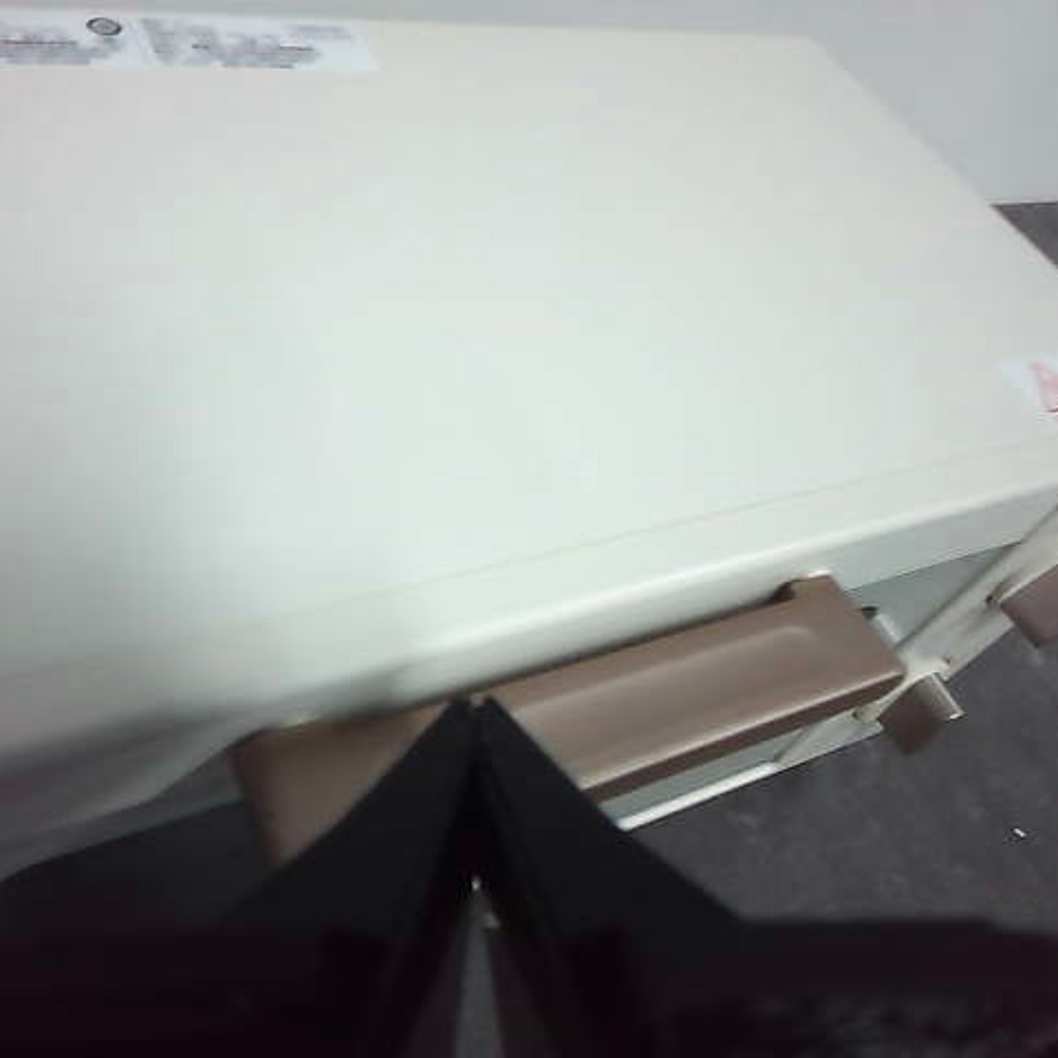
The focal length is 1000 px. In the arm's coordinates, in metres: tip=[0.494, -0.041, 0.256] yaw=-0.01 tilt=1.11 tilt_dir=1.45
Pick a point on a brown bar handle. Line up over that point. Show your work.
Brown bar handle: at (635, 715)
Going straight down, the gripper lands at: (436, 872)
Offset right in the image ~ 0.038 m
Offset up in the image ~ 0.037 m
Image right, in the arm's axes = (cos(yaw), sin(yaw)) = (cos(-0.01), sin(-0.01)) = (1.000, -0.010)
Image up, in the arm's axes = (-sin(yaw), cos(yaw)) = (0.010, 1.000)
Move = offset right * image right + offset up * image up = 0.038 * (1.000, -0.010) + 0.037 * (0.010, 1.000) = (0.038, 0.037) m
Goal = tip + move = (0.494, -0.041) + (0.038, 0.037) = (0.532, -0.004) m
Distance to move = sqrt(0.038**2 + 0.037**2) = 0.053 m
Lined up already (within 0.02 m)? 0.053 >= 0.02, so no
